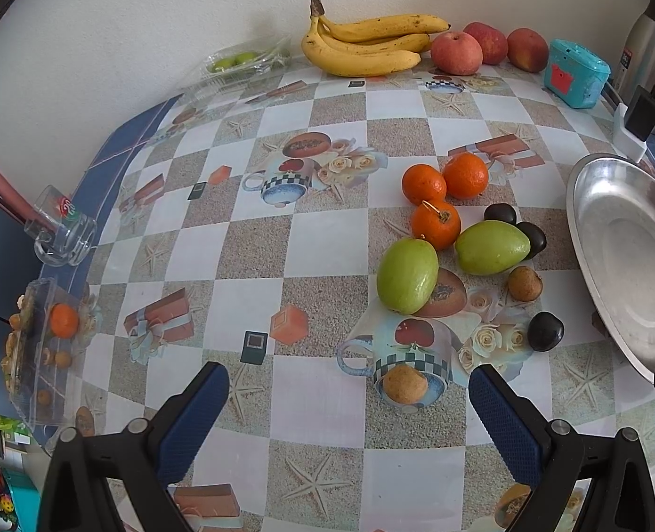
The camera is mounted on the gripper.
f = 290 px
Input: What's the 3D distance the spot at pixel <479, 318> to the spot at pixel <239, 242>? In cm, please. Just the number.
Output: 20.5
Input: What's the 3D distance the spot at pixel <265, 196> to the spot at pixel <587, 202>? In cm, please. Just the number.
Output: 31.3
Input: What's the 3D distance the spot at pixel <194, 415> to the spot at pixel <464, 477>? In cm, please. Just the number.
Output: 16.3
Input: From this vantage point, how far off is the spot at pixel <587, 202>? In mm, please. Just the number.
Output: 185
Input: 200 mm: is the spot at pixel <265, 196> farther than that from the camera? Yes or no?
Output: Yes.
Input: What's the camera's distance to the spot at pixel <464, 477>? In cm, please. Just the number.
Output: 13.1
